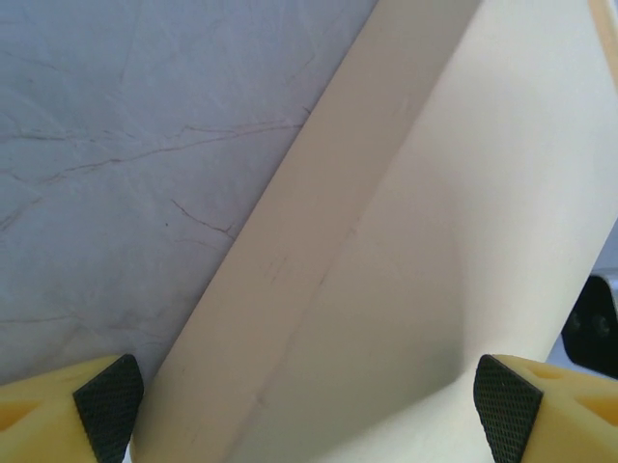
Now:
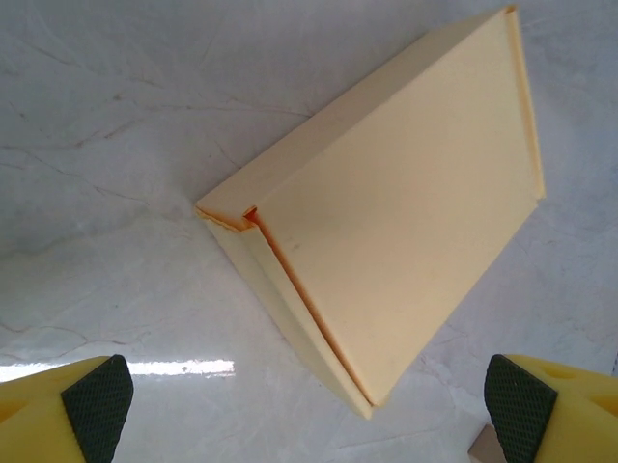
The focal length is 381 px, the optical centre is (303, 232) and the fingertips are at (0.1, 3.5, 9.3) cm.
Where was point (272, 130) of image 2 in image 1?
[260, 161]
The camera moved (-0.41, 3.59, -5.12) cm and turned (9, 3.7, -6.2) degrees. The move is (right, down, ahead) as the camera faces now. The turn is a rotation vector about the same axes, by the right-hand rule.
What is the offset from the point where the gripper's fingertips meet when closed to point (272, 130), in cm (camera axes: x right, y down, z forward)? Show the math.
In image 1: (260, 161)
Lens distortion: small
Corrected for the turn = (260, 161) rotated by (-9, -3.7, 6.2) degrees = (241, 216)
Shift in y = 216 - 130 = 86 px
Pixels from centre = 216 - 232 = -16 px
Depth = (focal length × move down - pixels from centre × move ahead) / shift = (381 × 3.59 - (-16) × (-5.12)) / 86 = (1367.79 - 81.92) / 86 = 1285.87 / 86 = 15.0 cm
Right of the camera = (x - centre x) × depth / focal length = (272 - 303) × 15.0 / 381 = -1.2 cm
Down from the camera = (y - centre y) × depth / focal length = (130 - 232) × 15.0 / 381 = -4.0 cm
Offset = (right, down, depth) - fingertips = (-1.2, -4.0, 15.0) - (0.1, 3.5, 9.3) = (-1.3, -7.5, 5.7) cm
If I closed now, would that point be between the fingertips? no
